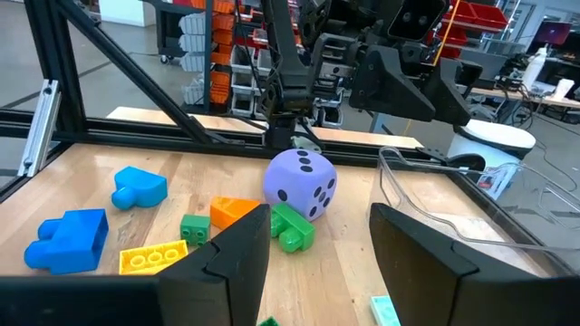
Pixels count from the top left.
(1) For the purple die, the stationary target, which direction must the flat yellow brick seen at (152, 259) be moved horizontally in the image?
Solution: right
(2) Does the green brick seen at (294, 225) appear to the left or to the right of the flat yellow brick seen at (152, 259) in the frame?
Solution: right
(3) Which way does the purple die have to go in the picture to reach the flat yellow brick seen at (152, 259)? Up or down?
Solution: down
